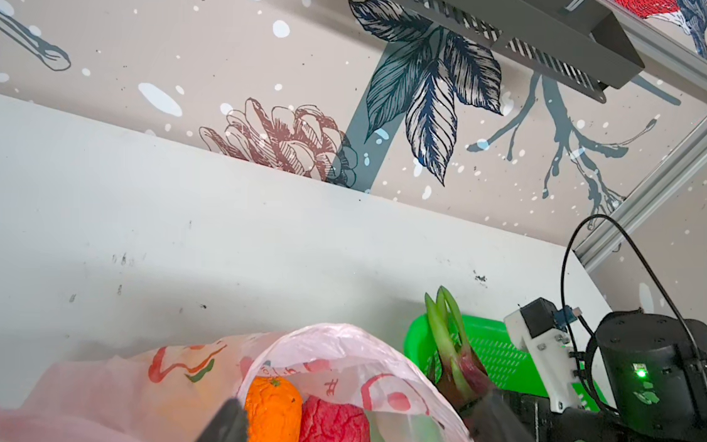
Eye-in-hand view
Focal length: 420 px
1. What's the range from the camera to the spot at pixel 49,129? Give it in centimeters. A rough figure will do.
54 cm
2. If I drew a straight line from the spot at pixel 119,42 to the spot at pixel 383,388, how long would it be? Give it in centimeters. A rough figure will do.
52 cm
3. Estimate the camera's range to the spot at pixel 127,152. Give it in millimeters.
571 mm
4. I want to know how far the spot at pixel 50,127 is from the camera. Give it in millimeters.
540 mm
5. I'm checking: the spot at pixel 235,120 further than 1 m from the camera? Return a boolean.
False
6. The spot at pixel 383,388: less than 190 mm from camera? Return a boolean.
False
